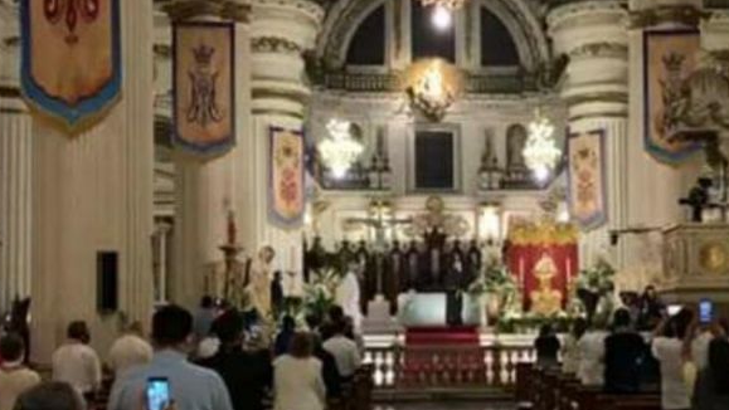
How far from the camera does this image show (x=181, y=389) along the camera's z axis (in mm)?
5488

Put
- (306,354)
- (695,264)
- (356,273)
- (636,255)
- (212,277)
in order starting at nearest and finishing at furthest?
(306,354)
(695,264)
(212,277)
(636,255)
(356,273)

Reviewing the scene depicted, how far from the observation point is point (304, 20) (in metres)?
31.8

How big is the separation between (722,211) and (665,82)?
5.34 metres

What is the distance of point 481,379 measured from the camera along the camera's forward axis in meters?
25.7

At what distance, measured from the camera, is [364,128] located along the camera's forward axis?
43.8m

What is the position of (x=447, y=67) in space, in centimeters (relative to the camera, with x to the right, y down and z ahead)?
(226, -374, 3850)

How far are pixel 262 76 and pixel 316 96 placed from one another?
11831 mm

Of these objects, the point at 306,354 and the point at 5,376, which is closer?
the point at 5,376

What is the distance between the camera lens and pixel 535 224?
4060cm

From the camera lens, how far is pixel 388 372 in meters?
26.2

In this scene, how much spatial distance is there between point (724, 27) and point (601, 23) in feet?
9.42

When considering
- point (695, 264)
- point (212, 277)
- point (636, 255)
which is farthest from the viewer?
point (636, 255)

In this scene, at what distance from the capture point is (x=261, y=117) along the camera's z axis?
3068 centimetres

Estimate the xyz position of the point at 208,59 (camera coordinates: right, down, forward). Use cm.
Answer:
(-222, -207, 2038)

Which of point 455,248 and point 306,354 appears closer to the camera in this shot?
point 306,354

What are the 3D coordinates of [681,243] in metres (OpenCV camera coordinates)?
(3.80, 0.46, 16.78)

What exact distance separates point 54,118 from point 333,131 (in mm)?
27873

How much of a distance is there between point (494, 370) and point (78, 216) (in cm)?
1244

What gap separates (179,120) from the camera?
66.6ft

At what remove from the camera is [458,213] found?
4349 centimetres

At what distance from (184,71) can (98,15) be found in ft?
22.4

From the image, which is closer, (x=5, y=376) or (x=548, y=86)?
(x=5, y=376)
